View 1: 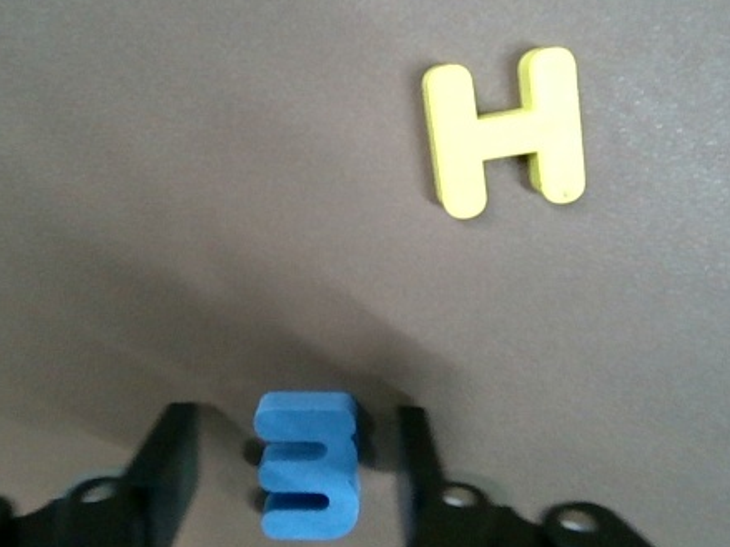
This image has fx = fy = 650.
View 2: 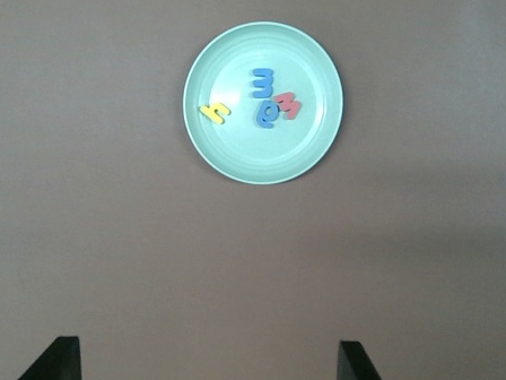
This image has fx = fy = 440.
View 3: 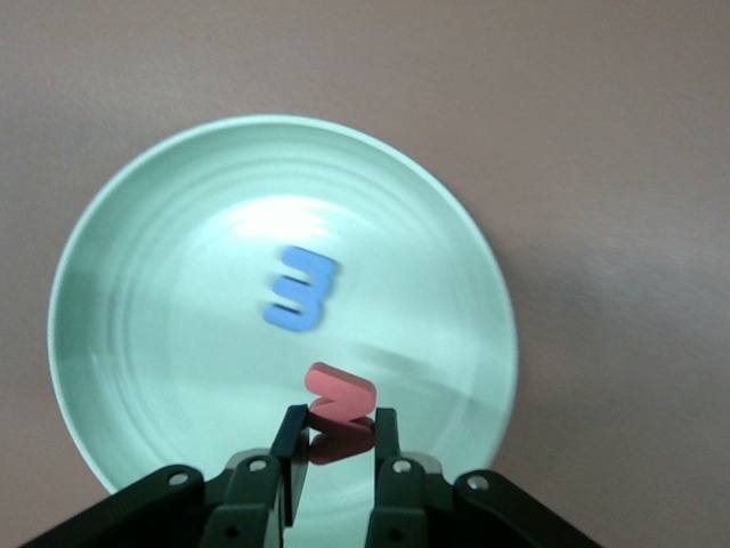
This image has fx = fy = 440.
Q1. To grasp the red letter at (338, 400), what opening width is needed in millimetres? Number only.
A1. 21

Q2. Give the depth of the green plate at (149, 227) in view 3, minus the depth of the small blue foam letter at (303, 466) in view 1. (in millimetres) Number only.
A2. 47

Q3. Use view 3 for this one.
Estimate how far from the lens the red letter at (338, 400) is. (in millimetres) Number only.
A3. 149

